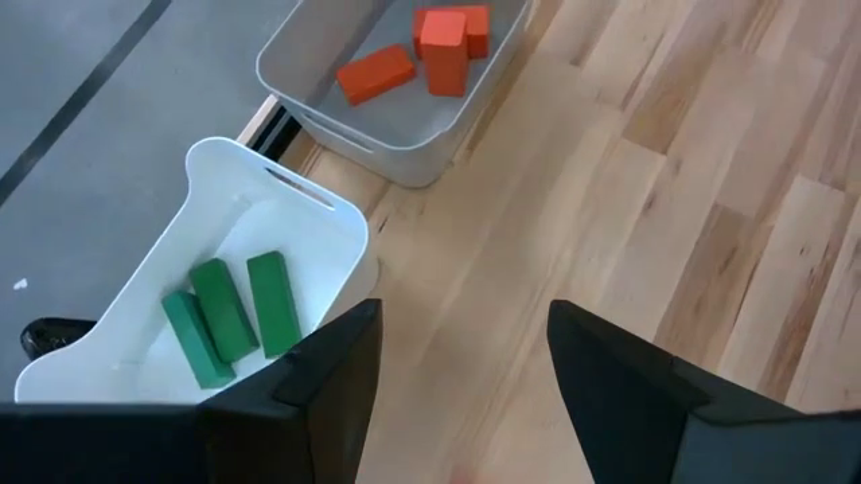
(1) If the red bar block at (x=474, y=42) were pushed straight away from the green bar block at (x=229, y=324), which way would it move from the camera's view, left or right?
(a) right
(b) left
Solution: a
(2) Trimming the picture from its right side, which would disappear sooner: the green bar block at (x=229, y=324) or the salmon block at (x=381, y=71)?
(a) the green bar block
(b) the salmon block
Solution: b
(3) With scissors working down from the picture's top, which of the red bar block at (x=474, y=42) or the green bar block at (x=229, y=324) do they reach first?
(a) the red bar block
(b) the green bar block
Solution: a
